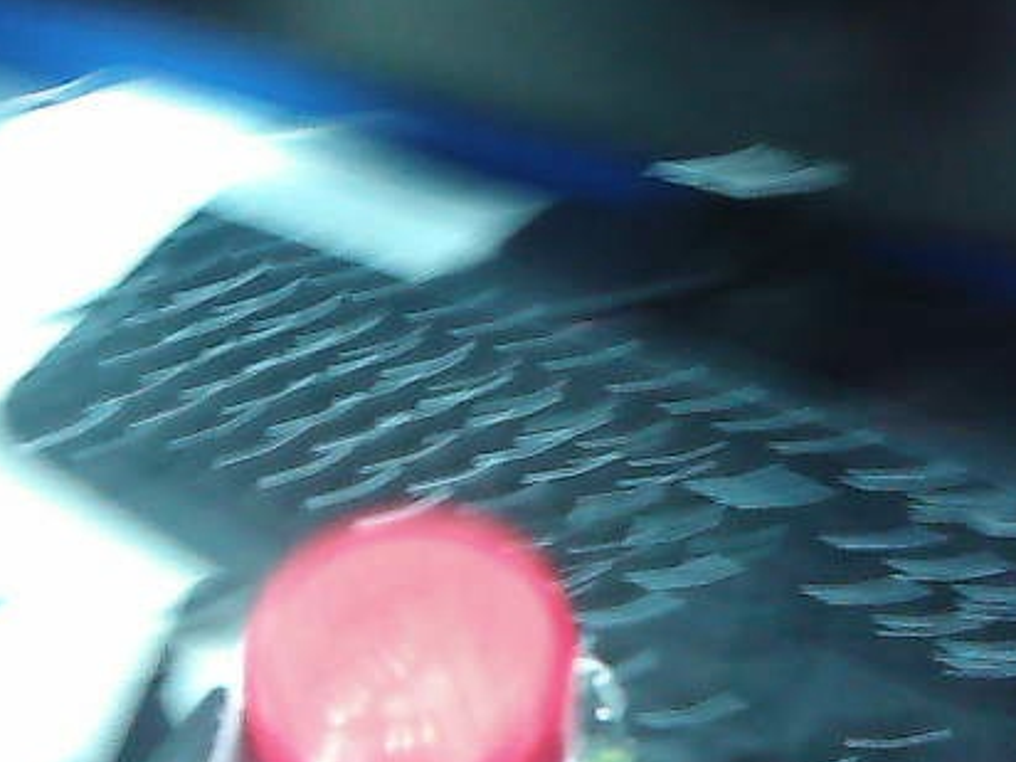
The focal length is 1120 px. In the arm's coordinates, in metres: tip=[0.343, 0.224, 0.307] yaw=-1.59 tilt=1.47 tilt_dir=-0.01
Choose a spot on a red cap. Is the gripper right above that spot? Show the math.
Red cap: at (413, 632)
Where the gripper would land: (402, 701)
Error right in the image ≈ 0.000 m
Error up in the image ≈ 0.006 m
Image right, in the arm's axes = (cos(yaw), sin(yaw)) = (cos(-1.59), sin(-1.59)) = (-0.019, -1.000)
Image up, in the arm's axes = (-sin(yaw), cos(yaw)) = (1.000, -0.019)
Move = error right × image right + error up × image up = 0.000 × (-0.019, -1.000) + 0.006 × (1.000, -0.019) = (0.006, 0.000) m
Target = tip + move = (0.343, 0.224) + (0.006, 0.000) = (0.349, 0.224) m
Distance to move = √(0.006² + 0.000²) = 0.006 m
Lined up (within 0.02 m)? 0.006 < 0.02, so yes
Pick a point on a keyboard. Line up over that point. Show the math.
Keyboard: at (879, 652)
Where the gripper would land: (402, 701)
Error right in the image ≈ 0.105 m
Error up in the image ≈ 0.136 m
Image right, in the arm's axes = (cos(yaw), sin(yaw)) = (cos(-1.59), sin(-1.59)) = (-0.019, -1.000)
Image up, in the arm's axes = (-sin(yaw), cos(yaw)) = (1.000, -0.019)
Move = error right × image right + error up × image up = 0.105 × (-0.019, -1.000) + 0.136 × (1.000, -0.019) = (0.134, -0.108) m
Target = tip + move = (0.343, 0.224) + (0.134, -0.108) = (0.477, 0.116) m
Distance to move = √(0.134² + (-0.108)²) = 0.172 m
Lined up before moving (within 0.02 m)? 0.172 ≥ 0.02, so no
